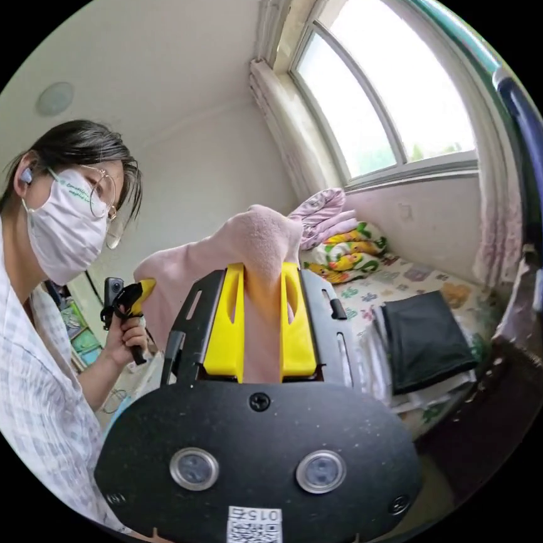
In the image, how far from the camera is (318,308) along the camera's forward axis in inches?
3.32

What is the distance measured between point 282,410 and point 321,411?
0.012m

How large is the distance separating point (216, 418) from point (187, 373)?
0.023m

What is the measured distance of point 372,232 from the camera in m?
1.206

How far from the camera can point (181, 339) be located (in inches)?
2.69

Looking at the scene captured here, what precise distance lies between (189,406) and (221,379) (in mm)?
19

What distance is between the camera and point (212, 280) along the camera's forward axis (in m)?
0.098

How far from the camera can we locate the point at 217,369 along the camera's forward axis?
6.0 cm

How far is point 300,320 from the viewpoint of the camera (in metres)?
0.079

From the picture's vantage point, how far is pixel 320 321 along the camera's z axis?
78 millimetres

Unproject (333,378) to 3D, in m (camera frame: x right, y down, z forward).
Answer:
(0.023, 0.040, 0.058)

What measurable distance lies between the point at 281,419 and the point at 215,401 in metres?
0.021

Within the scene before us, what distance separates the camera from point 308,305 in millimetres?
86

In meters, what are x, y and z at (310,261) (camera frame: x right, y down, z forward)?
(0.269, -0.071, 1.207)

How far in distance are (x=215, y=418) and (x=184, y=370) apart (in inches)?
0.97

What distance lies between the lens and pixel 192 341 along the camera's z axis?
0.068 metres

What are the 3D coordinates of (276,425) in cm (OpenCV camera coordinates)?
(0.2, 4.4, 4.0)
